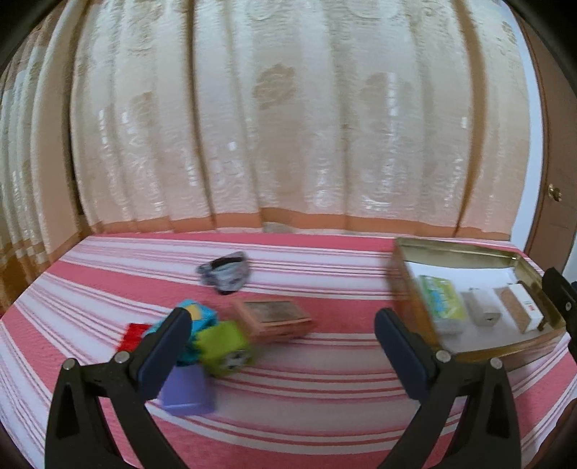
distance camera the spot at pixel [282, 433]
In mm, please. 116 millimetres.
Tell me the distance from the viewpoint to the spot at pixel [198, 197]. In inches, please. 14.8 inches.
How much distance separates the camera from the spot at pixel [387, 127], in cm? 30.1 centimetres.
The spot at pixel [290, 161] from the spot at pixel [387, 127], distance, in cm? 17.9 centimetres.
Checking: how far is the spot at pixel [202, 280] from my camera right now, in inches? 10.4 inches.
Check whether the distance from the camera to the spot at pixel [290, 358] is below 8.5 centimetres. No.
